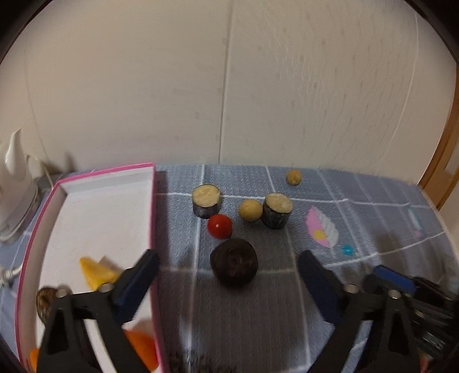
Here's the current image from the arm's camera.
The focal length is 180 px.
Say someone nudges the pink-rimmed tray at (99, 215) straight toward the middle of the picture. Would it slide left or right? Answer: Right
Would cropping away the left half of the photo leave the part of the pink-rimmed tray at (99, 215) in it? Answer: No
